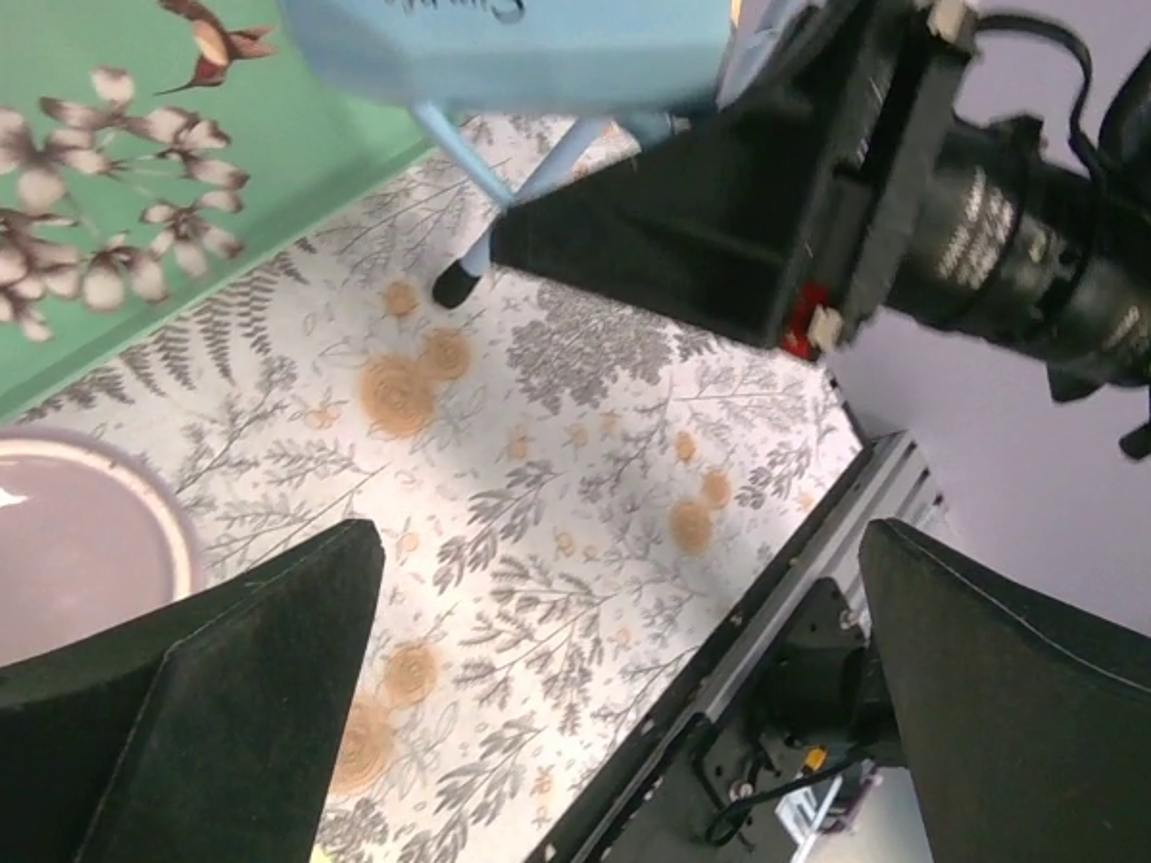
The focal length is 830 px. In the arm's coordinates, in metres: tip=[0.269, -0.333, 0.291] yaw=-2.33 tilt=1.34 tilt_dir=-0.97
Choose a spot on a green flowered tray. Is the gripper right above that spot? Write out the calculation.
Green flowered tray: pixel (54, 197)
Going straight down, the gripper lands at: (187, 652)
Offset right in the image ≈ -0.089 m
Offset up in the image ≈ 0.180 m
Image right, in the arm's axes = (cos(yaw), sin(yaw)) = (cos(-2.33), sin(-2.33)) = (-0.688, -0.725)
Image up, in the arm's axes = (-sin(yaw), cos(yaw)) = (0.725, -0.688)
Move = offset right × image right + offset up × image up = -0.089 × (-0.688, -0.725) + 0.180 × (0.725, -0.688) = (0.192, -0.059) m
Goal = tip + move = (0.269, -0.333) + (0.192, -0.059) = (0.461, -0.392) m
Distance to move = √(0.192² + (-0.059)²) = 0.201 m
Lined up (within 0.02 m)? 0.201 ≥ 0.02, so no
